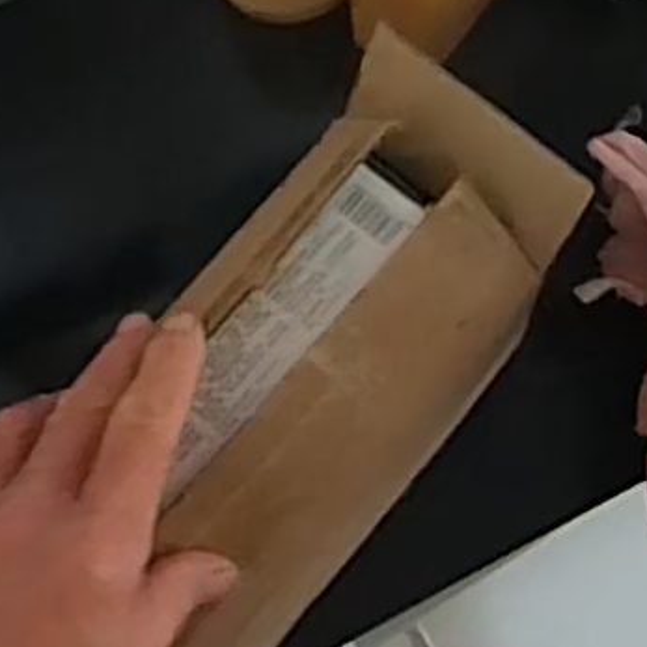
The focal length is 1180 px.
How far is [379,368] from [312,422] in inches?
1.19

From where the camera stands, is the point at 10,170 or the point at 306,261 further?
the point at 10,170

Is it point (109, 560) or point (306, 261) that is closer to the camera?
point (109, 560)

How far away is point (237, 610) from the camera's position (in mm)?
387

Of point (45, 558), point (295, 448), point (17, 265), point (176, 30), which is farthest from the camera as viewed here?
point (17, 265)

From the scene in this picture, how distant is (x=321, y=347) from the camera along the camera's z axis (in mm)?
376

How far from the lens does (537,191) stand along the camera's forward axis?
38.1cm

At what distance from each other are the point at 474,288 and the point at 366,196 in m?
0.049

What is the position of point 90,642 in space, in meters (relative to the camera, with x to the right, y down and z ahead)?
(-0.057, 0.078, 0.300)

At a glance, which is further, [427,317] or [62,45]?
[62,45]

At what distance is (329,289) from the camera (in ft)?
1.268

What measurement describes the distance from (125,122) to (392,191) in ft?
0.996

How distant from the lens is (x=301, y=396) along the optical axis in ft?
1.229

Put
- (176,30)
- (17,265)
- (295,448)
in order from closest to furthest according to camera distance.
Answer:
(295,448) < (176,30) < (17,265)

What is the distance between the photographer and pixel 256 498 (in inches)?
14.79

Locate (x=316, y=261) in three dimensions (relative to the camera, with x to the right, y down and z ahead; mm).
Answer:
(-2, -20, 390)

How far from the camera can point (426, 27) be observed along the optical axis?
1.606ft

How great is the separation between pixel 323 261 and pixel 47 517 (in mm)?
129

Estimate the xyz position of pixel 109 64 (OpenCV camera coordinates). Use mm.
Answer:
(-116, -140, 641)

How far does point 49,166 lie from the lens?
67.3 cm

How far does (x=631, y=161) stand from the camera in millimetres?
391

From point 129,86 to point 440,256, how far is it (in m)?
0.315

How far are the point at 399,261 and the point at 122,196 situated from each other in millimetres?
330
